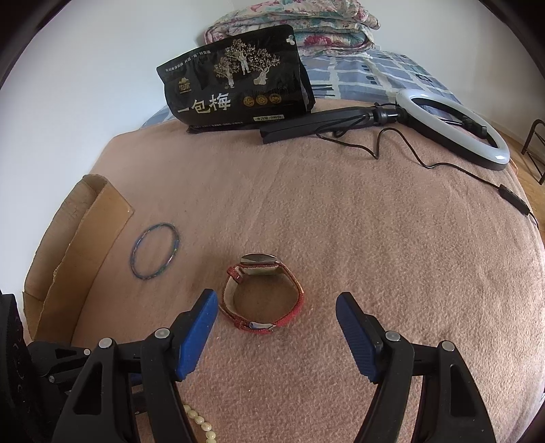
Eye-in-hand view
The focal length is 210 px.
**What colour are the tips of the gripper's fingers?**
The tips of the gripper's fingers are blue.

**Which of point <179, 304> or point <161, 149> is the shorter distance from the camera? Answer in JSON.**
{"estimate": "point <179, 304>"}

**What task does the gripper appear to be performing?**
Reaching to grasp a reddish, band-shaped object

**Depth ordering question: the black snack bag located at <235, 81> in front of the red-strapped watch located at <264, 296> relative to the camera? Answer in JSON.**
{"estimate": false}

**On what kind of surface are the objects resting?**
The objects are resting on a surface covered with light brown fabric.

